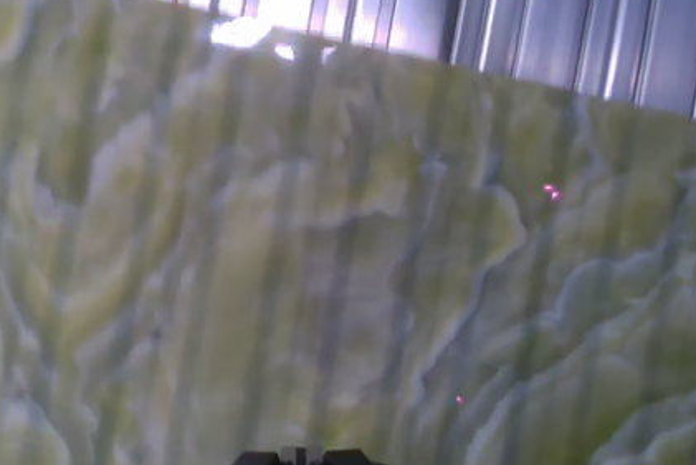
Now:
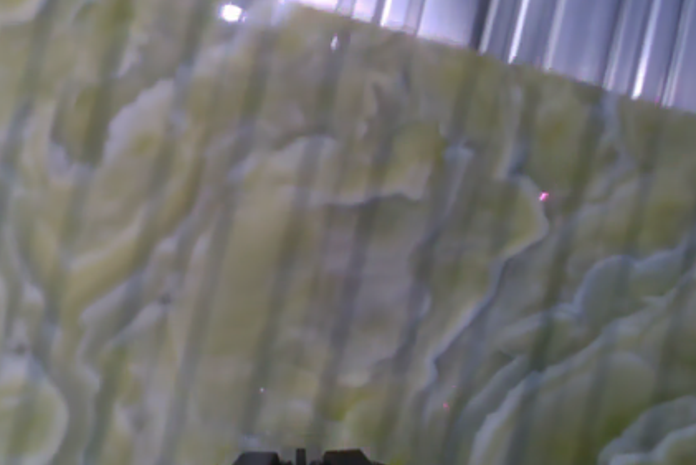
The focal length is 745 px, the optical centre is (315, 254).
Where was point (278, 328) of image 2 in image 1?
[267, 351]
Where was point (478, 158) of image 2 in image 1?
[453, 170]
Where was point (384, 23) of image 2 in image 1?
[354, 41]
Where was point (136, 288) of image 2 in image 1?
[127, 322]
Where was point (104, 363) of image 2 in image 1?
[102, 401]
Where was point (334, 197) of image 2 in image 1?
[314, 220]
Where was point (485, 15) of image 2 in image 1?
[451, 32]
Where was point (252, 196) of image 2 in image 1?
[233, 224]
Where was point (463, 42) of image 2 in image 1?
[433, 54]
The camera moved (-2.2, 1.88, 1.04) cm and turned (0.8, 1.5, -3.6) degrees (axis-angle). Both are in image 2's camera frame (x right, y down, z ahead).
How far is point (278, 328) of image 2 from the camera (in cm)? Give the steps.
Match in image 1: (267, 351)
Lens distortion: small
Without the rotation = (267, 351) rotated by (-0.8, -1.5, 3.6) degrees = (241, 358)
Parallax in x = 241 - 278 = -37 px
Pixels from centre = 241 - 315 = -74 px
Depth = (focal length × move right - pixels from centre × move ahead) / parallax = (745 × (-2.2) - (-74) × 1.04) / (-37) = (-1639 - (-76.96)) / (-37) = -1562.04 / (-37) = 42.2 cm
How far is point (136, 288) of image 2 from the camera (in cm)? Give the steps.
Match in image 1: (127, 322)
Lens distortion: small
Without the rotation = (127, 322) rotated by (-0.8, -1.5, 3.6) degrees = (102, 320)
Parallax in x = 102 - 136 = -34 px
Pixels from centre = 102 - 315 = -213 px
Depth = (focal length × move right - pixels from centre × move ahead) / parallax = (745 × (-2.2) - (-213) × 1.04) / (-34) = (-1639 - (-221.52)) / (-34) = -1417.48 / (-34) = 41.7 cm
